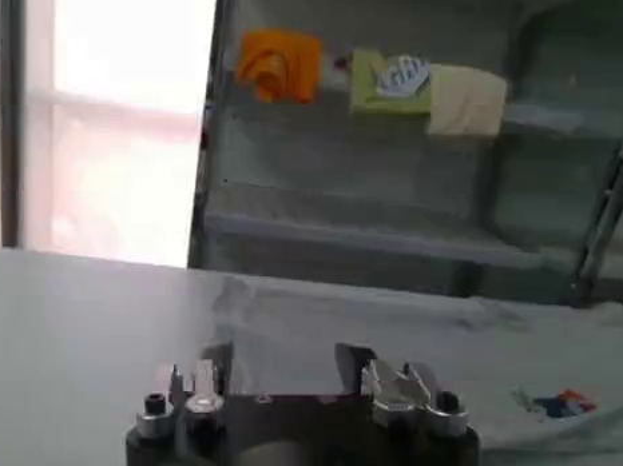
### Could you tell me whether the cloth @ column 278, row 55 would fit into a gap 23 centimetres wide?
Yes.

### the depth at the cloth @ column 278, row 55?
95.4 centimetres.

